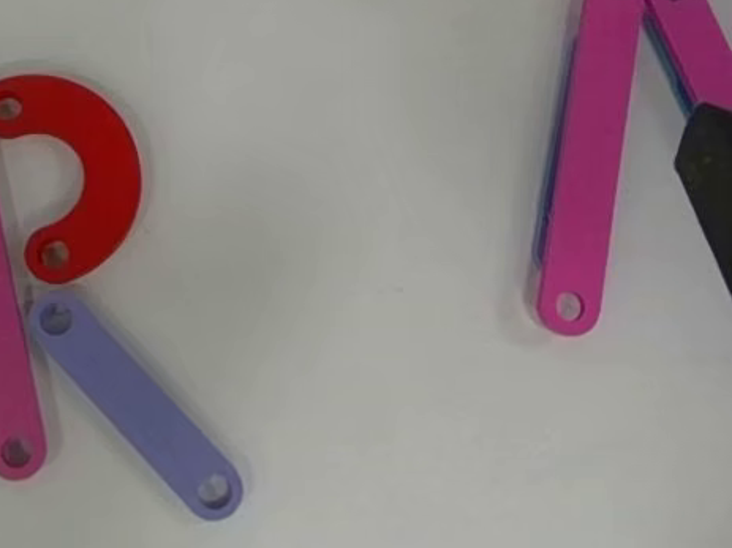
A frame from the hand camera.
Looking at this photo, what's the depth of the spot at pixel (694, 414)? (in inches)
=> 14.0 in
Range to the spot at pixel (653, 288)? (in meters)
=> 0.360 m
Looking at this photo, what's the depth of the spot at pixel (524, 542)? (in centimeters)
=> 33.7 cm
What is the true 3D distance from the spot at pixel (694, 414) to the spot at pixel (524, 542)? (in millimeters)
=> 71 mm
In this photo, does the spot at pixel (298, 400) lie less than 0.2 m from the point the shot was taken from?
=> No
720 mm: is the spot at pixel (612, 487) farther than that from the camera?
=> No
